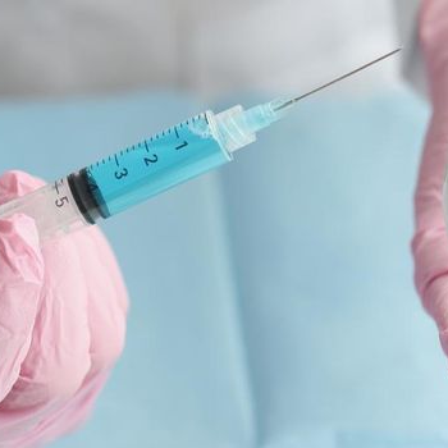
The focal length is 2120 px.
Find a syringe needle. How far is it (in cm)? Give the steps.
Position in the image: (336, 80)
Opposite edges: (273, 109), (402, 48)
Size in the image = √((402 - 273)² + (109 - 48)²) = 143 px
Real size ≈ 3.6 cm
Distance from the camera = focal length × real size / size in the image = 2120 × 3.6 / 143 = 53.4 cm
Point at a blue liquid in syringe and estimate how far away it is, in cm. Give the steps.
Position in the image: (154, 165)
Opposite edges: (81, 202), (215, 138)
Size in the image = √((215 - 81)² + (202 - 138)²) = 148 px
Real size ≈ 3.8 cm
Distance from the camera = focal length × real size / size in the image = 2120 × 3.8 / 148 = 54.4 cm
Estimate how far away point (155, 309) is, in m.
0.695
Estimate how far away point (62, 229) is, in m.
0.561
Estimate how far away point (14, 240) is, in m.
0.531
